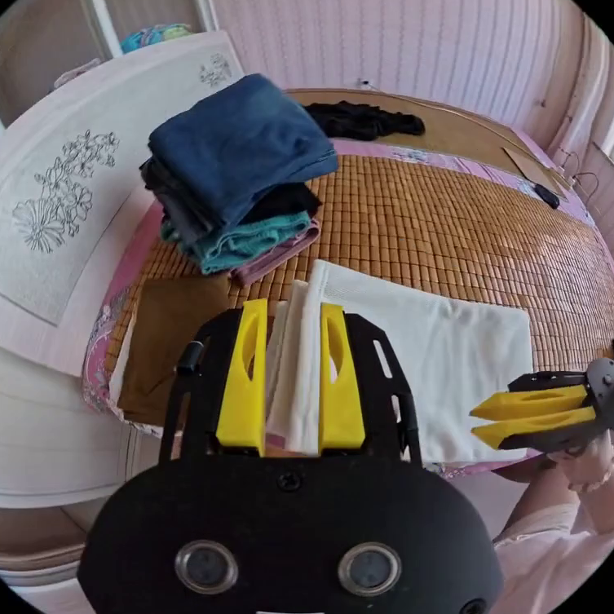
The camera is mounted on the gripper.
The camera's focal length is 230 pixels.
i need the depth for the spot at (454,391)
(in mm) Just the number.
354
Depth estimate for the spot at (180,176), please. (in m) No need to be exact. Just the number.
0.29
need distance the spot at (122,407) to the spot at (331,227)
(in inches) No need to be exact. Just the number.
25
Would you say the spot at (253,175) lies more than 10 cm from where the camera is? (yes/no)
Yes
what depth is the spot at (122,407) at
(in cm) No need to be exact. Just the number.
35
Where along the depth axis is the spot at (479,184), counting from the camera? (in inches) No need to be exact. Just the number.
25
